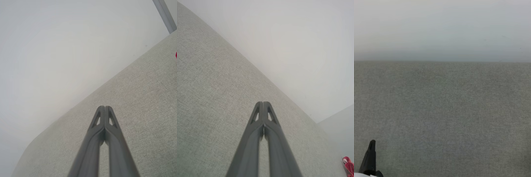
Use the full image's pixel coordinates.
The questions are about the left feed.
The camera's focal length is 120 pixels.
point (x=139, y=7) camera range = 442 millimeters
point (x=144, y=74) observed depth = 287 millimeters
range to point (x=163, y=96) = 205 millimeters
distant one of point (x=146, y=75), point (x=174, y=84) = point (x=146, y=75)
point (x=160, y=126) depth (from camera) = 176 millimeters
